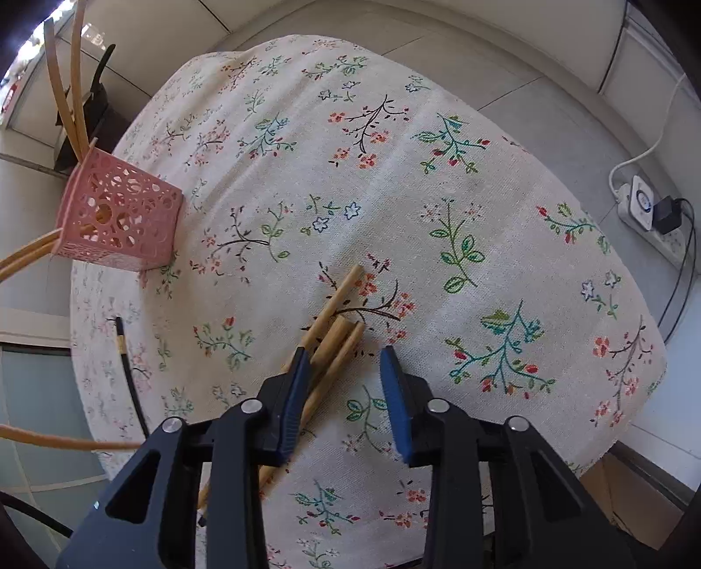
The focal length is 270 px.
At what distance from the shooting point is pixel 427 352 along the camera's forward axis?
0.376 ft

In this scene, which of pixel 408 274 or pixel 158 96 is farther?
pixel 158 96

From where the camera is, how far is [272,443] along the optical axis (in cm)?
6.5

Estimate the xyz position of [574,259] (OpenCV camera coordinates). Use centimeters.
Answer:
(11.0, -1.4, 9.4)

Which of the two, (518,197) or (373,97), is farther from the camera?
(373,97)

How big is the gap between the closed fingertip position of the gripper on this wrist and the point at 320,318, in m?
0.026

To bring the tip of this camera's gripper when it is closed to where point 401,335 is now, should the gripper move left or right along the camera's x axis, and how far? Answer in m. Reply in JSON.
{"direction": "right", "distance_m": 0.025}

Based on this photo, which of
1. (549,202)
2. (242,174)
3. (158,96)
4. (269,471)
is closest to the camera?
(549,202)

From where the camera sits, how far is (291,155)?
0.155 meters

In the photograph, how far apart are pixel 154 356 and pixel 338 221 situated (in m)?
0.185

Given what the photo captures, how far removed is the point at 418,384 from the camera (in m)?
0.092

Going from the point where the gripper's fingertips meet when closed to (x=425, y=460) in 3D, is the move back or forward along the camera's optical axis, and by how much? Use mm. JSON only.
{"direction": "back", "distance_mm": 65}

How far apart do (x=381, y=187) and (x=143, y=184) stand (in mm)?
176

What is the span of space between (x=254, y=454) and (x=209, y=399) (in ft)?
0.375

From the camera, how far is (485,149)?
0.115 meters

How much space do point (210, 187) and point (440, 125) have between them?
0.166m

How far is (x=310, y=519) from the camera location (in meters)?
0.118

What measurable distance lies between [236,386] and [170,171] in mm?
216

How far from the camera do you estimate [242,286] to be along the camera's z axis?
0.153 m

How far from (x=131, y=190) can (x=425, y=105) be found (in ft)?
0.682

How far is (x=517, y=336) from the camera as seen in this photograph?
0.101m

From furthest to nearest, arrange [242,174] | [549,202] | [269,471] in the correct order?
[242,174] → [269,471] → [549,202]

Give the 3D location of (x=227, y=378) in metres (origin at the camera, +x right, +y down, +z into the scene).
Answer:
(-0.073, 0.055, 0.149)

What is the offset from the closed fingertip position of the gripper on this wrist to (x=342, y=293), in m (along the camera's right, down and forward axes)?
(-0.002, -0.035, 0.002)

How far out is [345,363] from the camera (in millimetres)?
127

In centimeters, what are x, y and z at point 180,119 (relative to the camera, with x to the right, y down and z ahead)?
(-18.3, -18.8, 21.2)

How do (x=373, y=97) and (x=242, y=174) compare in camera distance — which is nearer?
(x=373, y=97)
